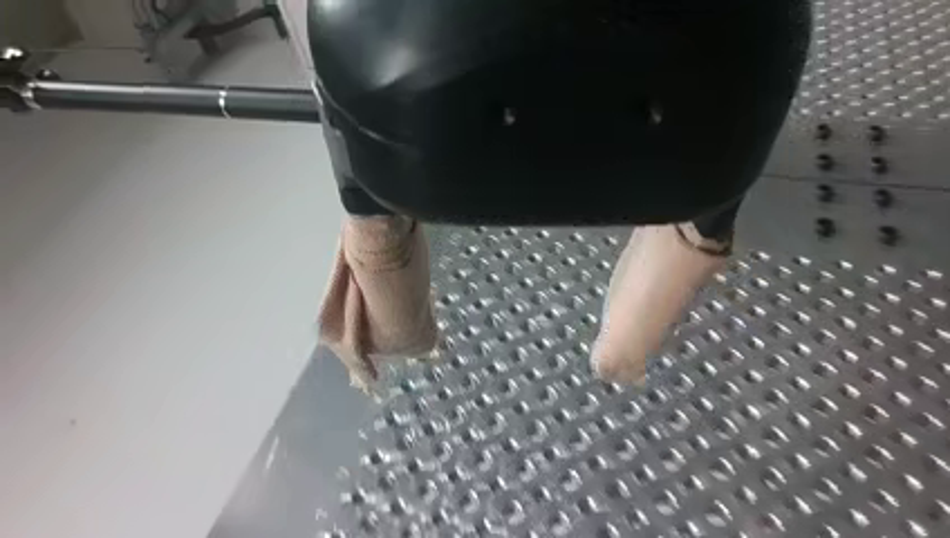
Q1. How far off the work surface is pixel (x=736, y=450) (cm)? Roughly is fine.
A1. 0 cm

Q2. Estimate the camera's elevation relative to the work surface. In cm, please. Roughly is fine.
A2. 27 cm

